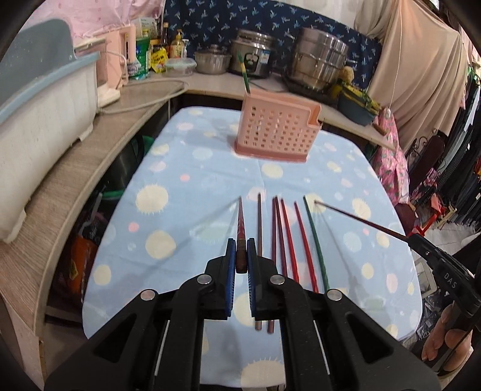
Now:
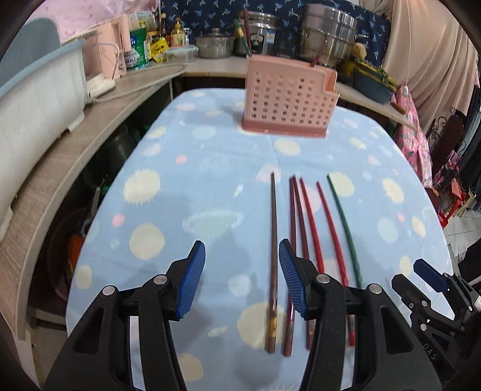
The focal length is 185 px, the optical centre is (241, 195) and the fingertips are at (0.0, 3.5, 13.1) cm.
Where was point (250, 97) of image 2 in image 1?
[244, 127]
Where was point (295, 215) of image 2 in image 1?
[276, 229]
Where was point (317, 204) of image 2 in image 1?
[294, 221]
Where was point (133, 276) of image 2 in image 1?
[150, 273]
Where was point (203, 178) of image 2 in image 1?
[204, 194]
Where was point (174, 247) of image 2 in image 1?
[184, 249]
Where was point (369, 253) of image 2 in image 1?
[335, 261]
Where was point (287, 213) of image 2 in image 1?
[270, 227]
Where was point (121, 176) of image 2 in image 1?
[132, 188]
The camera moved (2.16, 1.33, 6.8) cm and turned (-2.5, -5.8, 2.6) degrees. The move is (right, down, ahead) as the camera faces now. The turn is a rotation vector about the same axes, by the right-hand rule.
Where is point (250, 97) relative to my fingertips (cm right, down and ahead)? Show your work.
In image 1: (244, 127)
Lens distortion: too large to triangulate
Depth: about 29.9 cm
Right of the camera: about 1.6 cm
Down from the camera: about -17.4 cm
From the fingertips = (right, down, depth) - fingertips = (1.6, -17.4, 29.9) - (0.0, 3.5, 13.1) = (1.6, -20.9, 16.8) cm
Would the fingertips close on that exact spot? no
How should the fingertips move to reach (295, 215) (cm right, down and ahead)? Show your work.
In image 1: (276, 229)
Lens distortion: small
With the camera's turn undone = (276, 229) rotated by (2.5, 5.8, -2.6) degrees = (297, 219)
Parallax in y = 219 - 215 = 4 px, too small to triangulate
Depth: about 23.6 cm
Right of the camera: about 7.2 cm
Down from the camera: about 2.7 cm
From the fingertips = (right, down, depth) - fingertips = (7.2, 2.7, 23.6) - (0.0, 3.5, 13.1) = (7.2, -0.8, 10.5) cm
Would the fingertips close on that exact spot? no
